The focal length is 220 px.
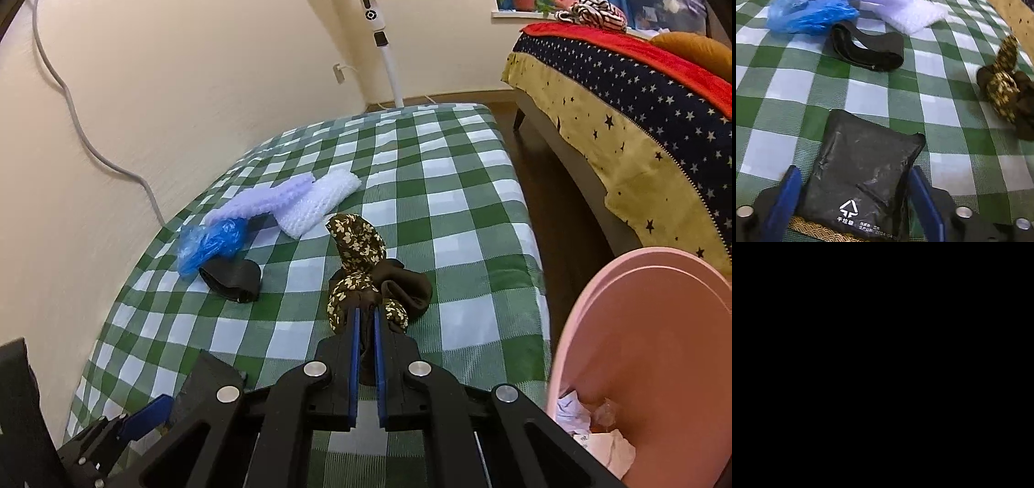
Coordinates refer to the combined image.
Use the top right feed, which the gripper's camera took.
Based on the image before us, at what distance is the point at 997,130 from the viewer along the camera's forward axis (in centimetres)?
17.2

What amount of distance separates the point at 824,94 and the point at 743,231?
11.6 centimetres

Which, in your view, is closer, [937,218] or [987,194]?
[937,218]

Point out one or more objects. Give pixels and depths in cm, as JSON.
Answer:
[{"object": "black strap", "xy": [869, 50], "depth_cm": 17.2}, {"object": "blue bag", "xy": [806, 13], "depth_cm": 17.1}, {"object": "brown floral cloth", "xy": [1003, 82], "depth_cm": 16.2}, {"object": "black packet", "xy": [865, 177], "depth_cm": 11.9}]

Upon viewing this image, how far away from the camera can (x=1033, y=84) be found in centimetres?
14.2

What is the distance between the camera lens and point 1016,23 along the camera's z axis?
23.72 inches

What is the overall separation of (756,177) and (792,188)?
0.035 meters

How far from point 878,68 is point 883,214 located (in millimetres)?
121

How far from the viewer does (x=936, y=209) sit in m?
0.082

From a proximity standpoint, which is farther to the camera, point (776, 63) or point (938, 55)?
point (938, 55)

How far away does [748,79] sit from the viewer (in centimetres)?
14.6

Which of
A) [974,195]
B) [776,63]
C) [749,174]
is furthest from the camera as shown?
[776,63]

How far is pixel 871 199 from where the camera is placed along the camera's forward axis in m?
0.113

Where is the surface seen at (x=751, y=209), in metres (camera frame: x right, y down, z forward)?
(-0.050, 0.035, 0.067)

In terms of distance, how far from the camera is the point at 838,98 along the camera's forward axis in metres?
0.157

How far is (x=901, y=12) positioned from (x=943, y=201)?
0.730 ft

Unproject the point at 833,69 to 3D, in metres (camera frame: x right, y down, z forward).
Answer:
(-0.043, -0.043, 0.173)

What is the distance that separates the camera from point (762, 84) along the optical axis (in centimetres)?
14.7
